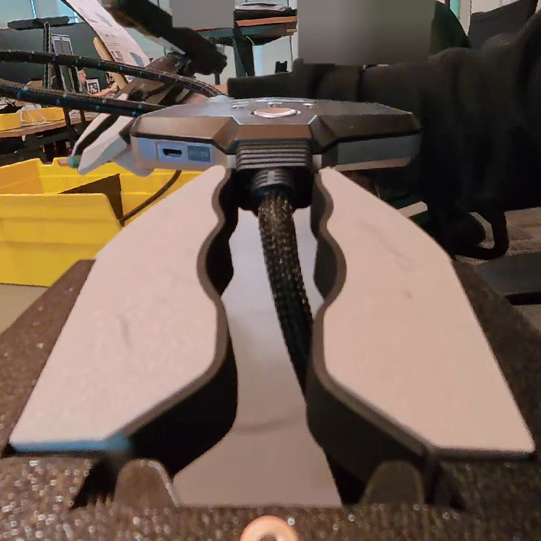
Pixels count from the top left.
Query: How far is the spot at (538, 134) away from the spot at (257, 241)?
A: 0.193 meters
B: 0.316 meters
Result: B
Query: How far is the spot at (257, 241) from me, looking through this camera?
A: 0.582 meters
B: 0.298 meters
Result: A
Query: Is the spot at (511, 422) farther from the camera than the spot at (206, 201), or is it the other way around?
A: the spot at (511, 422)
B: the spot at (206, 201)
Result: B
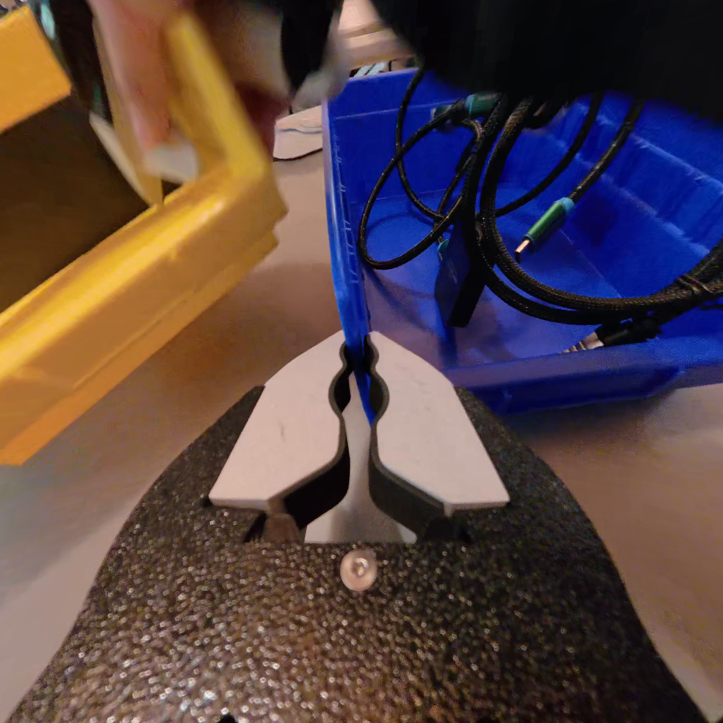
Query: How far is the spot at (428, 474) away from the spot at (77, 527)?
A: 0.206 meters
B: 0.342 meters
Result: A
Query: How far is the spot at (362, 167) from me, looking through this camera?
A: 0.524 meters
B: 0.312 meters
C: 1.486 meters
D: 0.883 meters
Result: B
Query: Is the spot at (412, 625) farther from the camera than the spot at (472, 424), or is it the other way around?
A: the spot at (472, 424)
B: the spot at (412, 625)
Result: A
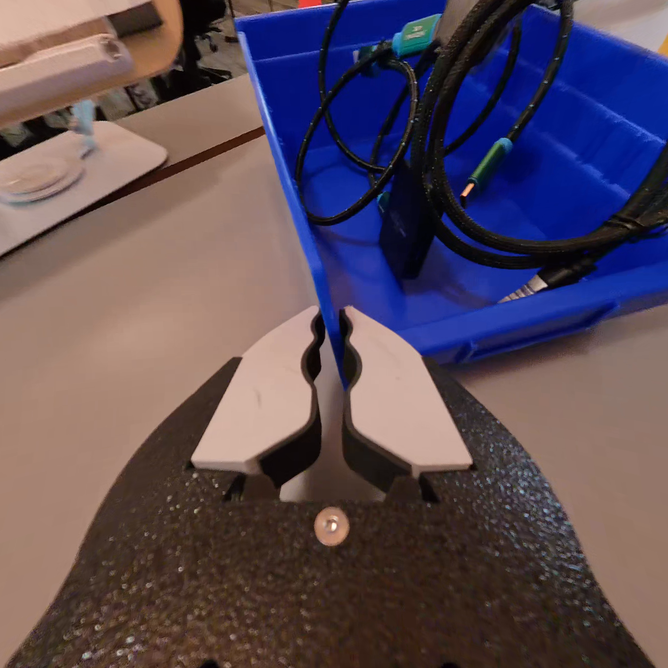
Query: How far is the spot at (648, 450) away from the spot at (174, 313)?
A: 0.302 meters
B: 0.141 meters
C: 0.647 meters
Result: A
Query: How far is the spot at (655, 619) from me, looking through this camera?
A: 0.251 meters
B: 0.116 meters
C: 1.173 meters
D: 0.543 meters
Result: B
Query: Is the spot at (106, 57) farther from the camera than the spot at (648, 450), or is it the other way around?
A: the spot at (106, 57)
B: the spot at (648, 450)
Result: A
